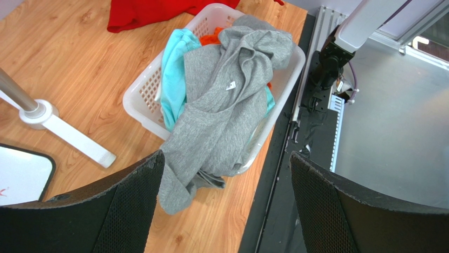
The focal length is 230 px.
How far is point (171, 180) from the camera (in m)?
0.325
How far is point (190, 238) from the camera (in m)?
0.437
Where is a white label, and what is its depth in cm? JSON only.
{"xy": [231, 86], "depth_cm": 39.7}
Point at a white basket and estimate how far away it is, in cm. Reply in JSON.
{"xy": [217, 16], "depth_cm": 54.9}
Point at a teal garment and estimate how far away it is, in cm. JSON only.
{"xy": [183, 42], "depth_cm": 45.1}
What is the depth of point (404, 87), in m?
0.682
